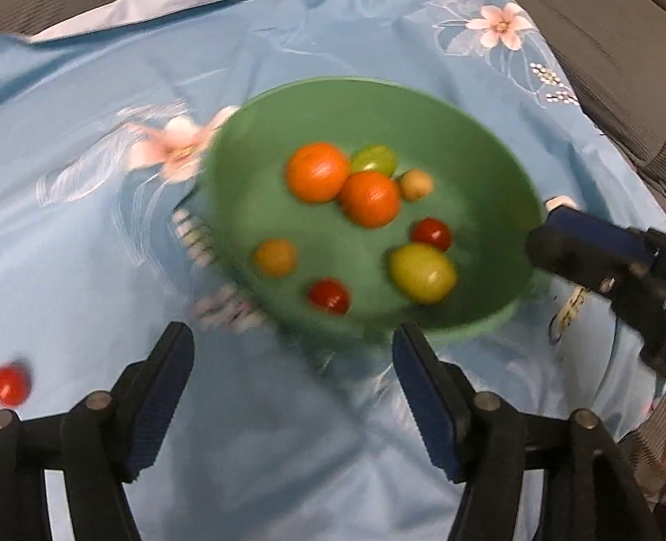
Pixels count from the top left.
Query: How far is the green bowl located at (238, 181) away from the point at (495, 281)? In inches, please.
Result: 6.9 inches.
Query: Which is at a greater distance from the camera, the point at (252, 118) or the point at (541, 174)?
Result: The point at (541, 174).
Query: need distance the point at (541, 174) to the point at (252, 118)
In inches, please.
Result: 12.8 inches.
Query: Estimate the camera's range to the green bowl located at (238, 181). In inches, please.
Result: 8.6 inches.
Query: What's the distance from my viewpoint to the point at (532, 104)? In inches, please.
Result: 16.2 inches.
